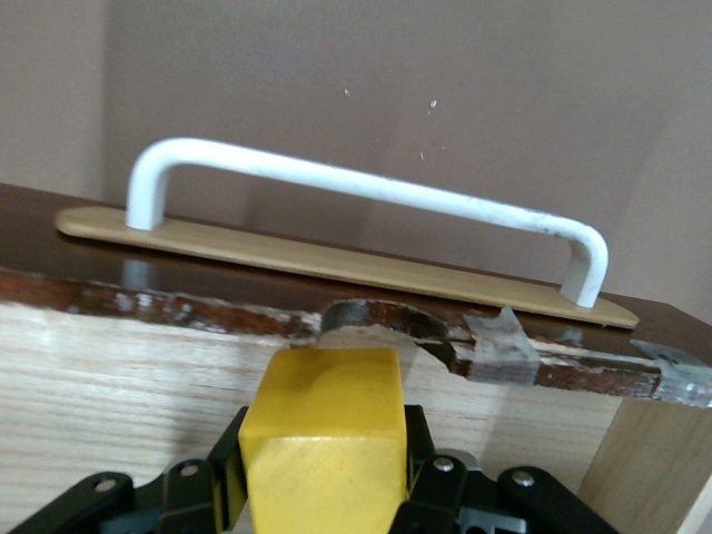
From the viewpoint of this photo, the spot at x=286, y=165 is 5.0 inches away.
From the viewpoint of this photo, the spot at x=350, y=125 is 10.3 inches away.
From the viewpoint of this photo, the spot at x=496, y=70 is 10.1 inches away.
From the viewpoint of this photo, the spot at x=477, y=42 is 9.9 inches away.
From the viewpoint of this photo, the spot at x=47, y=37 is 8.9 inches away.
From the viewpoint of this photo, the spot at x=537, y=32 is 9.9 inches away.
